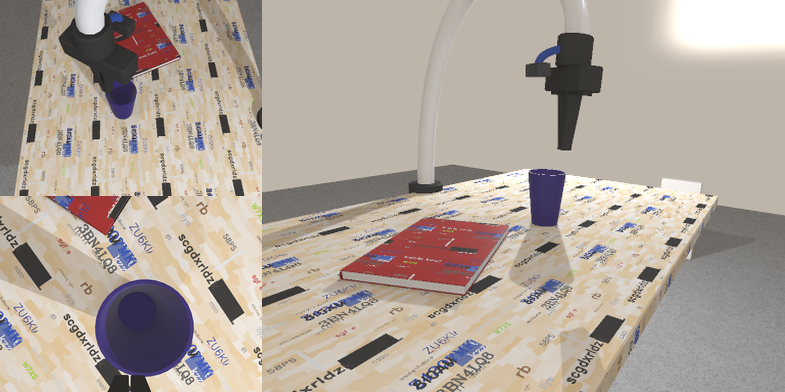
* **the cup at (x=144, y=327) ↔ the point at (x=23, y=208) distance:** 203 millimeters.
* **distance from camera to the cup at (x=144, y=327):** 279 millimeters.
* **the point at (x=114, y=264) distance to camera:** 277 millimeters.
